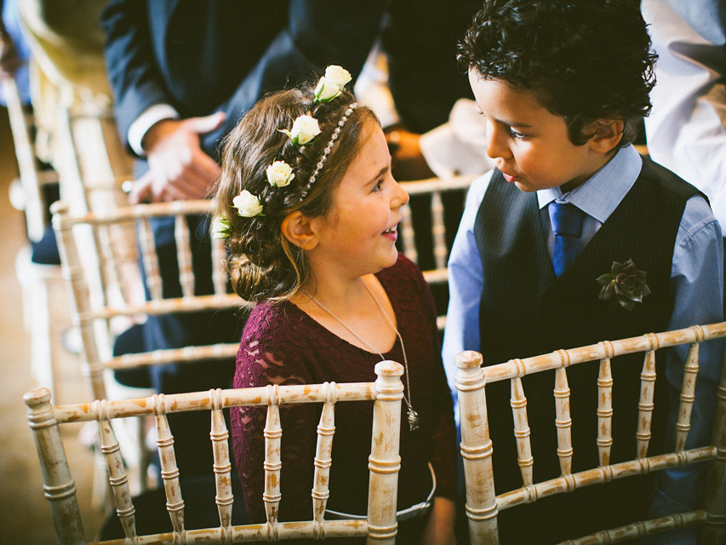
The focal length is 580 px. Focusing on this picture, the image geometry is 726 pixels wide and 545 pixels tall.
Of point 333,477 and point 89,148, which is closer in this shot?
point 333,477

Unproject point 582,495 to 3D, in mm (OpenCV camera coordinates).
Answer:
(411, 417, 1095)

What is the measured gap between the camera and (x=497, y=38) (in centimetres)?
90

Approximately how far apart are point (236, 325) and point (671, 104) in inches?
48.0

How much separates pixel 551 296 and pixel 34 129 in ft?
11.1

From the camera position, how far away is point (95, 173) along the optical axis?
7.36 ft

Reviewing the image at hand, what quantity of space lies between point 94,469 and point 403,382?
1.72 metres

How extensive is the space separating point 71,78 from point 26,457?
4.85 feet

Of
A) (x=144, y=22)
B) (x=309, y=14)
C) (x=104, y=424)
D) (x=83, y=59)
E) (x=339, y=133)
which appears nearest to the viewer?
(x=104, y=424)

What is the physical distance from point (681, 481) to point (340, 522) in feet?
2.04

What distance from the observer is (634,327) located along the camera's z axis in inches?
39.7

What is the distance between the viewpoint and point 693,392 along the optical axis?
91cm

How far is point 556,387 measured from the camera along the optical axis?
859mm

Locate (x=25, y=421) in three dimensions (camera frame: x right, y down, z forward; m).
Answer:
(-1.49, 0.66, 2.56)

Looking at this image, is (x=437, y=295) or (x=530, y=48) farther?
(x=437, y=295)

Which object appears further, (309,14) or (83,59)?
(83,59)

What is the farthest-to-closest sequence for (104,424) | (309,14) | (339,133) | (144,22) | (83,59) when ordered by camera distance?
1. (83,59)
2. (144,22)
3. (309,14)
4. (339,133)
5. (104,424)

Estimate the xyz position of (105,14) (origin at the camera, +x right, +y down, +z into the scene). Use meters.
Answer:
(-0.74, -0.74, 1.67)

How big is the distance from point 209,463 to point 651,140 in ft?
4.61

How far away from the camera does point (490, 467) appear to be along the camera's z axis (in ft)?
2.69

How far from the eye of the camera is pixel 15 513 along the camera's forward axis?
1996 millimetres

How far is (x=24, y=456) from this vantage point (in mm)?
2327

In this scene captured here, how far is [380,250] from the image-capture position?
3.25 ft
